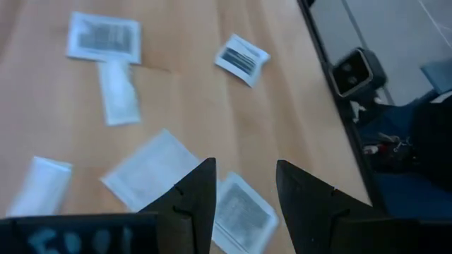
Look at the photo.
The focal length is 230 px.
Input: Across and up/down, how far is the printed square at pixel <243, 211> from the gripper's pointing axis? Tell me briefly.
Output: Go 0.2 centimeters right and 6.6 centimeters down.
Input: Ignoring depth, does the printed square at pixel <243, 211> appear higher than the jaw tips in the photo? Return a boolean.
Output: False.
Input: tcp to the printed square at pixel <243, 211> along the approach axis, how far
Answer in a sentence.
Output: The approach-axis offset between the TCP and the printed square at pixel <243, 211> is 5.0 centimeters.
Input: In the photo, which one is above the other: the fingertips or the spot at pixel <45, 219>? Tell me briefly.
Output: The fingertips appear above the spot at pixel <45, 219> in the photo.
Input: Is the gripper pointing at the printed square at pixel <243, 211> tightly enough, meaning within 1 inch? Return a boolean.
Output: False
